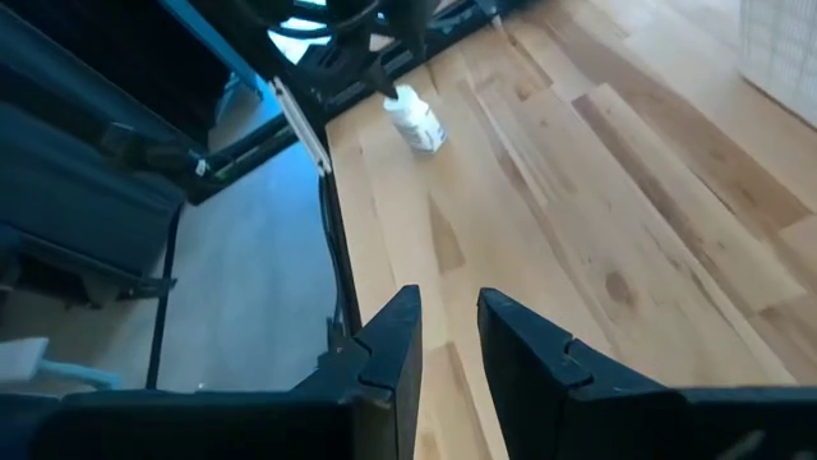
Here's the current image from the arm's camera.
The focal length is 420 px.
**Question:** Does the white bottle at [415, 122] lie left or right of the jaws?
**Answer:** left

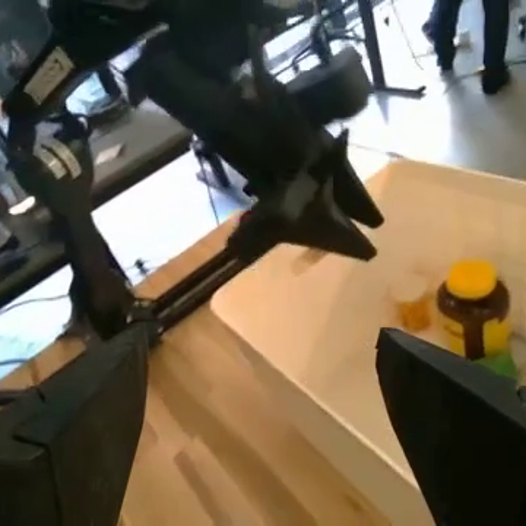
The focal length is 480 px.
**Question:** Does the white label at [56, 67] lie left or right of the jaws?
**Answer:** left

